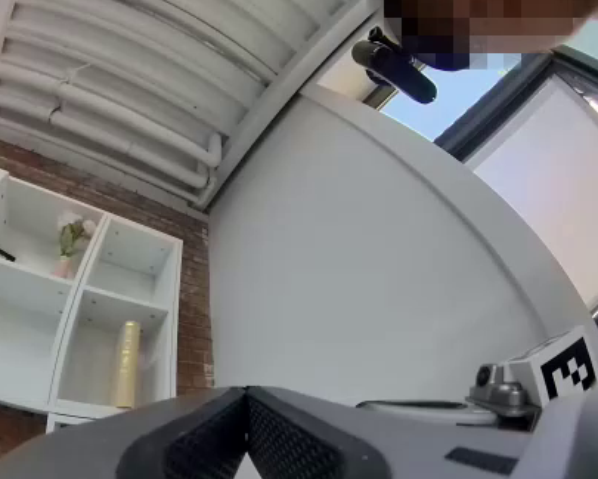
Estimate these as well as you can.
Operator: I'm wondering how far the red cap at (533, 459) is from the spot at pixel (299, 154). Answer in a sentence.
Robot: No red cap in view, so I can't say.
Operator: Where in the image do you see the small plant, and how far from the camera (in meters)?
Robot: (71, 235), 0.489 metres
Operator: please estimate depth for the spot at pixel (163, 244)
Answer in a sentence.
Robot: From the lens, the spot at pixel (163, 244) is about 0.752 metres away.
Operator: Could you estimate how far the spot at pixel (146, 163) is from the camera? Answer in a sentence.
Robot: Relative to the camera, the spot at pixel (146, 163) sits at a depth of 1.108 metres.
